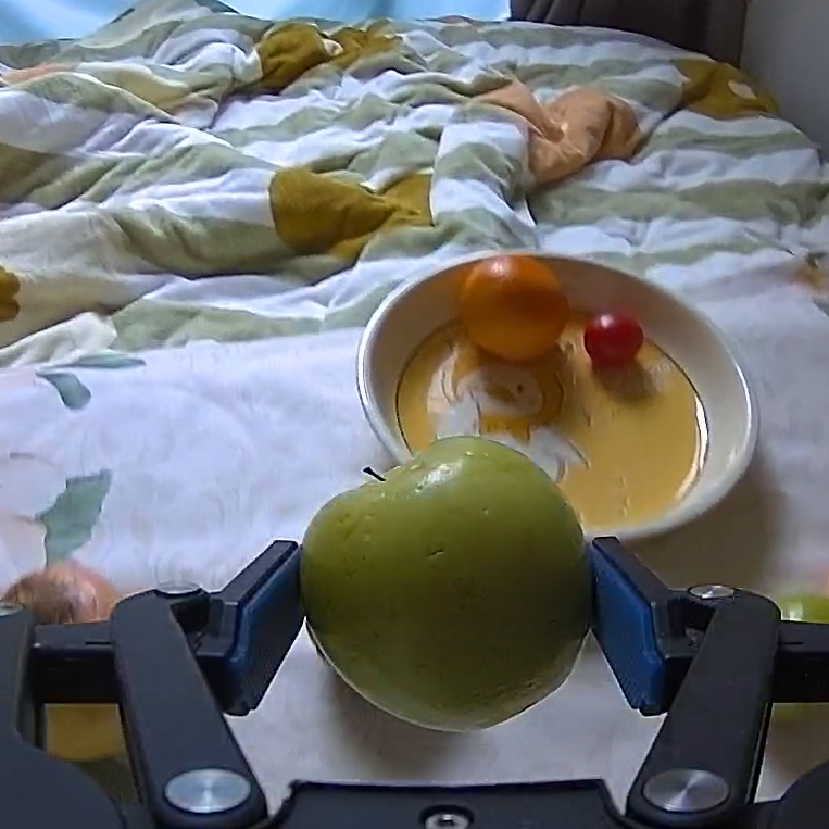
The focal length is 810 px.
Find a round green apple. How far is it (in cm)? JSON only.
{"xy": [443, 577], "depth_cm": 11.9}
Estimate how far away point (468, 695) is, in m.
0.123
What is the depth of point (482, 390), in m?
0.418
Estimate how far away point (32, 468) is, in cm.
36.3
